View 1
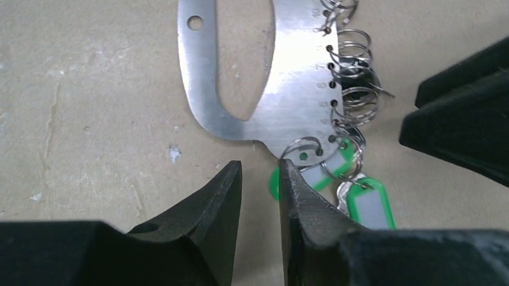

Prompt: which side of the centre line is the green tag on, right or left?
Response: right

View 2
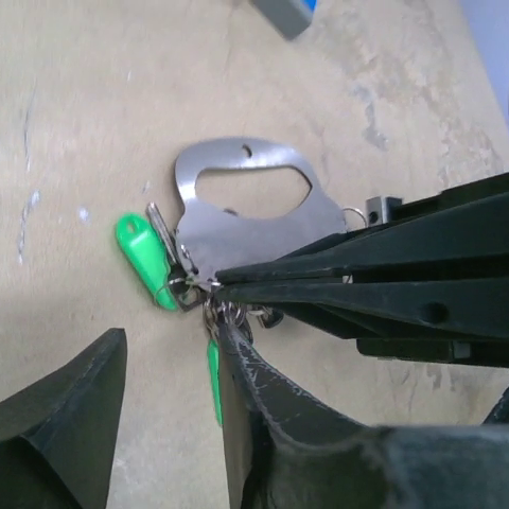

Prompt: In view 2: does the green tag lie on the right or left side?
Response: left

